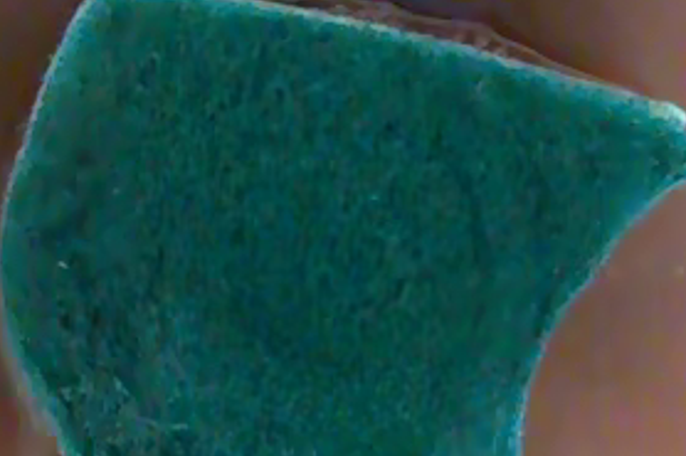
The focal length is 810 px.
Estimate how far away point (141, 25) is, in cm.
8.0
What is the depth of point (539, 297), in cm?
8.5
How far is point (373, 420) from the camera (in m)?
0.08
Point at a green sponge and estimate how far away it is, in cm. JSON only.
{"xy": [329, 198], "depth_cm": 8.0}
